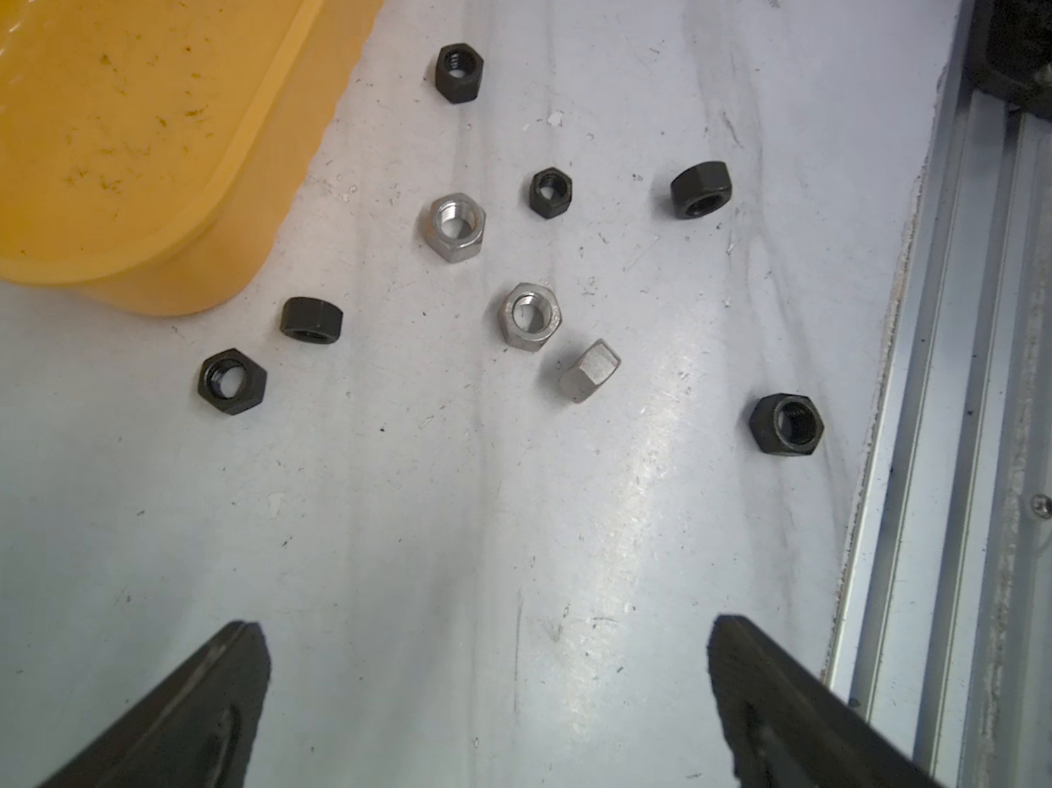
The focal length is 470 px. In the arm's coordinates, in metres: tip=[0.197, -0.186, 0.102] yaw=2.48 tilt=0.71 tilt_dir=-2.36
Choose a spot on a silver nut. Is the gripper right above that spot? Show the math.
Silver nut: pixel (528, 316)
Going straight down, the gripper lands at: (444, 566)
Gap right in the picture: about 0.034 m
Gap up in the picture: about 0.093 m
Picture right, in the arm's axes = (cos(yaw), sin(yaw)) = (cos(2.48), sin(2.48)) = (-0.789, 0.614)
Picture up, in the arm's axes = (-sin(yaw), cos(yaw)) = (-0.614, -0.789)
Move = gap right * picture right + gap up * picture up = 0.034 * (-0.789, 0.614) + 0.093 * (-0.614, -0.789) = (-0.084, -0.053) m
Target = tip + move = (0.197, -0.186) + (-0.084, -0.053) = (0.113, -0.239) m
Distance to move = sqrt((-0.084)^2 + (-0.053)^2) = 0.099 m
Lined up (within 0.02 m)? 0.099 >= 0.02, so no
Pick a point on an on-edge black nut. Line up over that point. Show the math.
On-edge black nut: pixel (312, 318)
Going straight down, the gripper lands at: (444, 566)
Gap right in the picture: about -0.050 m
Gap up in the picture: about 0.084 m
Picture right, in the arm's axes = (cos(yaw), sin(yaw)) = (cos(2.48), sin(2.48)) = (-0.789, 0.614)
Picture up, in the arm's axes = (-sin(yaw), cos(yaw)) = (-0.614, -0.789)
Move = gap right * picture right + gap up * picture up = -0.050 * (-0.789, 0.614) + 0.084 * (-0.614, -0.789) = (-0.012, -0.097) m
Target = tip + move = (0.197, -0.186) + (-0.012, -0.097) = (0.185, -0.283) m
Distance to move = sqrt((-0.012)^2 + (-0.097)^2) = 0.098 m
Lined up already (within 0.02 m)? 0.098 >= 0.02, so no
